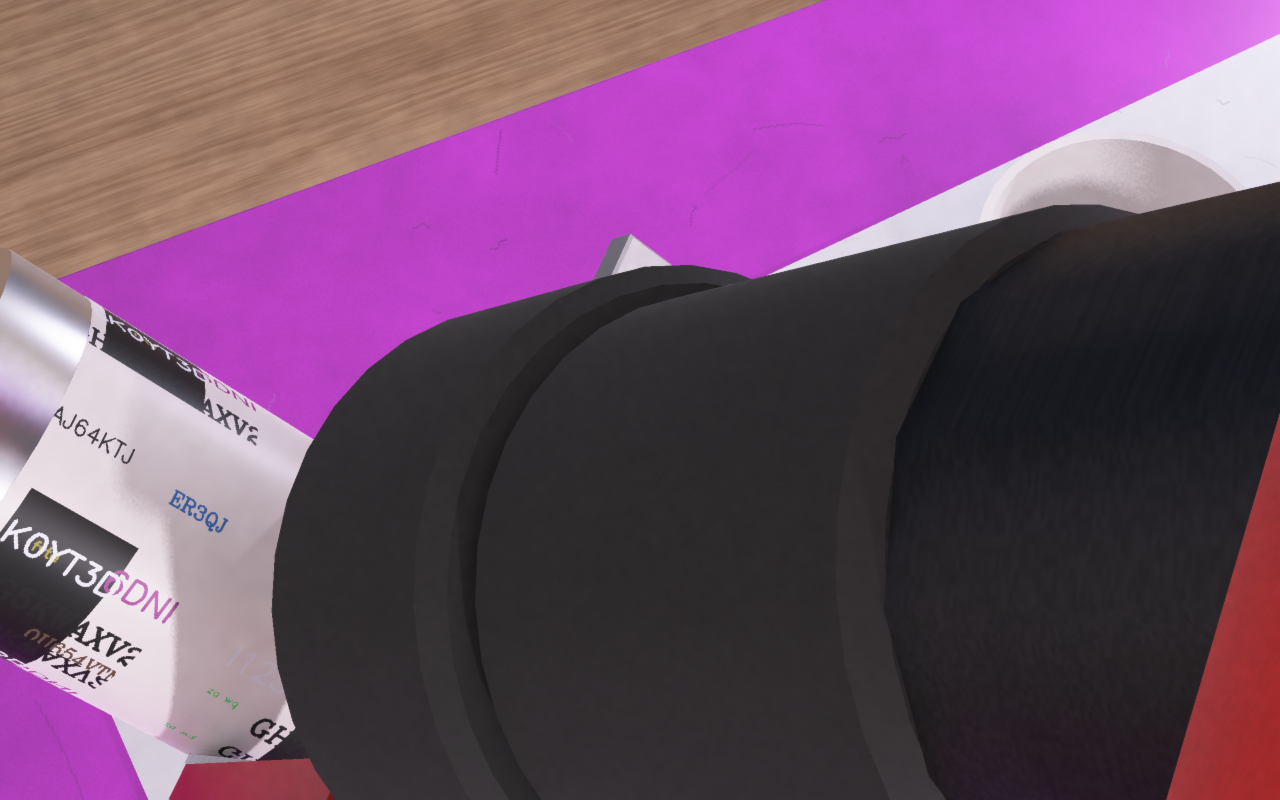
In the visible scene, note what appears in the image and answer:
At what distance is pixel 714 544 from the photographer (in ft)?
0.617

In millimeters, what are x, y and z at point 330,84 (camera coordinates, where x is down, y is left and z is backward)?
(-286, 280, -1792)

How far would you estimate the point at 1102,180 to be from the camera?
61.6 centimetres

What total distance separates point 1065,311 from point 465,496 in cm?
8.4

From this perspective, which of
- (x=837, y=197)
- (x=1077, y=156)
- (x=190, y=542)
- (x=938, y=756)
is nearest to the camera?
(x=938, y=756)

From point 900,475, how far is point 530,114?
1.817 ft

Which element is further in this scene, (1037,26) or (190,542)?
(1037,26)

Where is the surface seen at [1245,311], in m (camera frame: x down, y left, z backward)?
(-0.007, -0.046, -0.150)

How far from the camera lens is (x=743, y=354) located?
0.198m

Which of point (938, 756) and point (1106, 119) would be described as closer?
point (938, 756)

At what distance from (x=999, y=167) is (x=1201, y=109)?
0.079 m

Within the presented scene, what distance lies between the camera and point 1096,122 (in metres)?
0.709

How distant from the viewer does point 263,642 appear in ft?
1.061

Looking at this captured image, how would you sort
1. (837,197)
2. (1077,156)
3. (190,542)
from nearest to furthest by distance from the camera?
(190,542), (1077,156), (837,197)

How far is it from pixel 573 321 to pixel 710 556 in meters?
0.058

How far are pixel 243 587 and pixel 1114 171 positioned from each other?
375 millimetres

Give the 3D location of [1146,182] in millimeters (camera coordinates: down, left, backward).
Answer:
(-67, -157, -614)

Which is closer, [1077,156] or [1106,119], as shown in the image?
[1077,156]

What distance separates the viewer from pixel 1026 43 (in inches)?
28.64

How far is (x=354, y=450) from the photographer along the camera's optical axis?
24.9 centimetres

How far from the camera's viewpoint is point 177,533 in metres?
0.315

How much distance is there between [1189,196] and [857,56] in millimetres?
160

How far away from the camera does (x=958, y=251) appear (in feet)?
0.609
